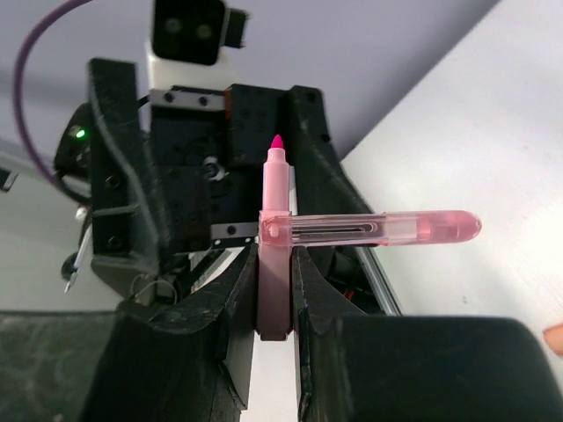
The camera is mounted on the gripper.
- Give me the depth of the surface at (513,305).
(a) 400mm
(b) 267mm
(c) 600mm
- (a) 400mm
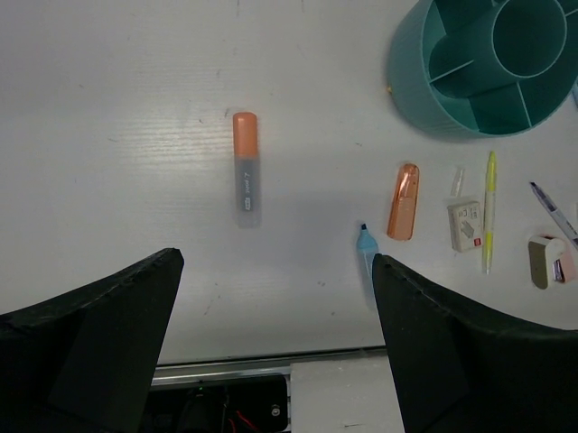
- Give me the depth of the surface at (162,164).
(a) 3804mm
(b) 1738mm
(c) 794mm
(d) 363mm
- (d) 363mm
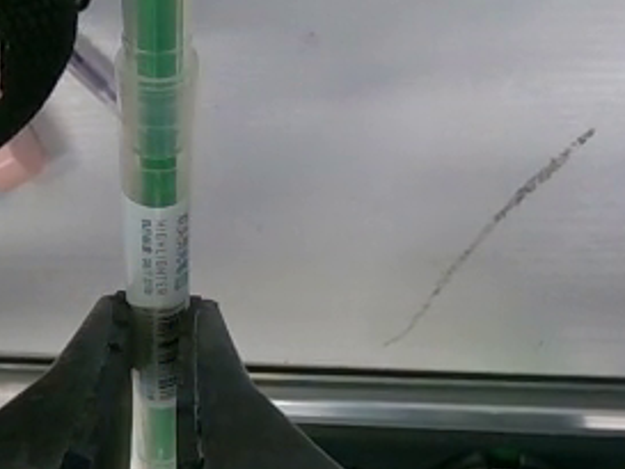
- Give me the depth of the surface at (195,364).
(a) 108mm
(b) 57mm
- (a) 108mm
